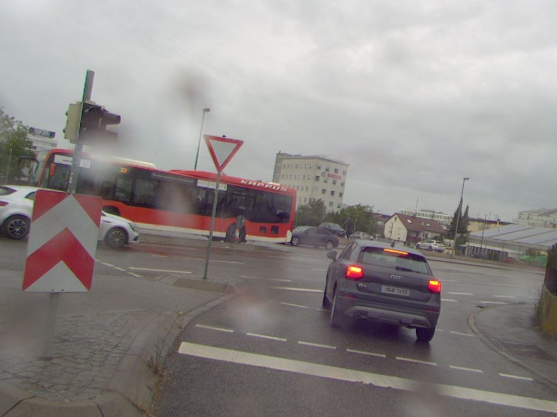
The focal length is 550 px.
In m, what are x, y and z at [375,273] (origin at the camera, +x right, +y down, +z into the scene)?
(1.55, 0.99, 8.52)

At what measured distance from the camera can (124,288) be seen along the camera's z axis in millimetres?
9682

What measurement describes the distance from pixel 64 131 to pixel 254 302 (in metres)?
4.23

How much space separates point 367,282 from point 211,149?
4.69 metres

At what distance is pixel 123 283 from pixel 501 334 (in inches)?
307

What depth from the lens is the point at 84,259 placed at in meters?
4.54

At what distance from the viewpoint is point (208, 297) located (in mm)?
10061

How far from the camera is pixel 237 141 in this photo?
11.6 metres

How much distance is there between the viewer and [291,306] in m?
10.7

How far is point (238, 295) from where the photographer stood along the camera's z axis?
11.0 m

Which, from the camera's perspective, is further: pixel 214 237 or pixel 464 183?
pixel 464 183

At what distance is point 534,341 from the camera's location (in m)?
11.0

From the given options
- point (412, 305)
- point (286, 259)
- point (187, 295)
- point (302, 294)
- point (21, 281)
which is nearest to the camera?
point (412, 305)

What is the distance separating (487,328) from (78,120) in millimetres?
9226

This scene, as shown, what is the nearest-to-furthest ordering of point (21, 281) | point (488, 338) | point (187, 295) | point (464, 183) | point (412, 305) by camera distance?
point (412, 305), point (21, 281), point (187, 295), point (488, 338), point (464, 183)

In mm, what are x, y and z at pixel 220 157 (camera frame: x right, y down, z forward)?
(-1144, -1005, 11563)

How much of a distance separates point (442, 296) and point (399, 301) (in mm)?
716

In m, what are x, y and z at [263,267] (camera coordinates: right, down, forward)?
(-0.46, 1.90, 18.50)

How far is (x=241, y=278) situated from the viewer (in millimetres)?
14346

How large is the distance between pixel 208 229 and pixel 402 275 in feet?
61.0

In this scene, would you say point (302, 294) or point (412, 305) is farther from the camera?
point (302, 294)

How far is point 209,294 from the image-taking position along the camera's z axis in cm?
1088

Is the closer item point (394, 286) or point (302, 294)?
point (394, 286)
